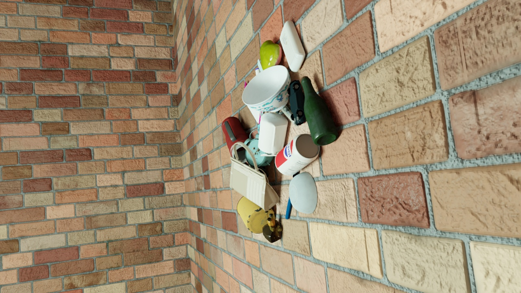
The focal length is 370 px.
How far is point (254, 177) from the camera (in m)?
1.09
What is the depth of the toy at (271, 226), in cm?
111.9
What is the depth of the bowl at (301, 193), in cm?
94.3
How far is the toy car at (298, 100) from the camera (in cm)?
93.4
